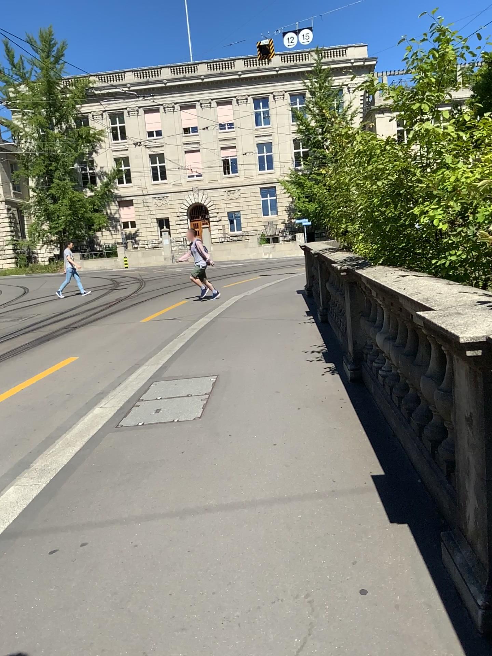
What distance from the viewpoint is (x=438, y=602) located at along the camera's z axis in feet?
6.71

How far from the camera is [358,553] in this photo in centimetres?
238

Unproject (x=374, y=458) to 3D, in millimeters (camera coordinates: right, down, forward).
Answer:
(772, 805, 3330)

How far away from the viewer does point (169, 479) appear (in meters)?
3.36

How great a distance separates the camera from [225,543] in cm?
258

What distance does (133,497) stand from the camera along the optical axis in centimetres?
317

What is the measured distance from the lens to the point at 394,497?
2801 mm

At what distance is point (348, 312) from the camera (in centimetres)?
498

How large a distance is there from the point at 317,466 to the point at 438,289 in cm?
134

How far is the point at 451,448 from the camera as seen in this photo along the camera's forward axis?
262cm

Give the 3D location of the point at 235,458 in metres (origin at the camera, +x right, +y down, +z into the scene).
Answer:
(-0.07, 0.86, 3.55)

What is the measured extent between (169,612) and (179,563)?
32cm

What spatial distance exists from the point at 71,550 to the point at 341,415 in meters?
2.24

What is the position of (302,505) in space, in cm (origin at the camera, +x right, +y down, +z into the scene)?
(29, 93, 285)

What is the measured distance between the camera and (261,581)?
7.43ft

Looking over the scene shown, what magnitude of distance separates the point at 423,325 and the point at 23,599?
2.06 m

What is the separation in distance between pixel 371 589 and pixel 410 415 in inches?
50.1
